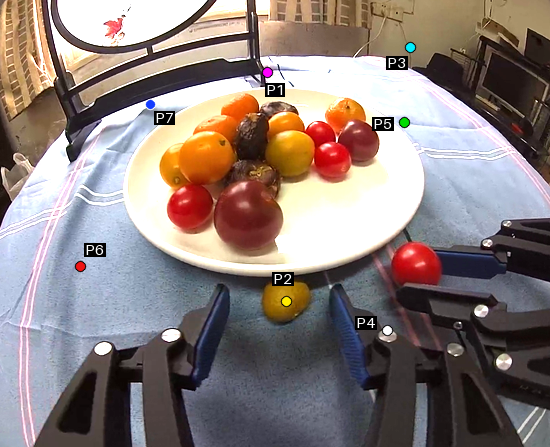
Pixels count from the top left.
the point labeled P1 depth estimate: 43.4 centimetres.
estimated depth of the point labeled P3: 86.0 centimetres.
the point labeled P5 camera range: 28.6 centimetres.
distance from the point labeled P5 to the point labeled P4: 31.7 centimetres.
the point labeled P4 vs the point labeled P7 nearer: The point labeled P4.
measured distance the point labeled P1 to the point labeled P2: 48.1 centimetres.
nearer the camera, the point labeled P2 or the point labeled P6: The point labeled P2.
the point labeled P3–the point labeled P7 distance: 129.8 centimetres.
